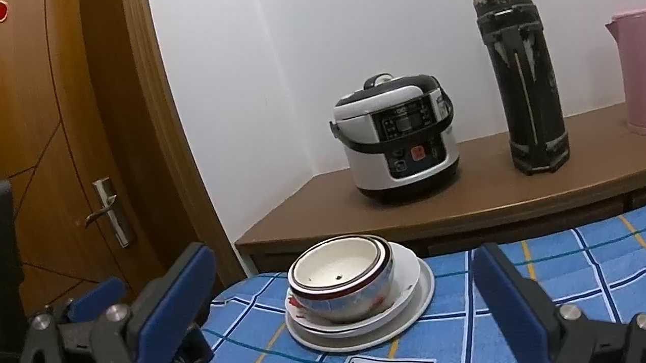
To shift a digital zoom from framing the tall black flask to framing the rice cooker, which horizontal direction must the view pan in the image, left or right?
left
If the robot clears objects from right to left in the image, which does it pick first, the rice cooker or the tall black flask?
the tall black flask
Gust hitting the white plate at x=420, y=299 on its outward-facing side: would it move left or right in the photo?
left
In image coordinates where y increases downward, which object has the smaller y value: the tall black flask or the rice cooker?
the tall black flask
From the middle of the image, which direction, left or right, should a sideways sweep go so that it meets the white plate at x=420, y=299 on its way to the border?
right
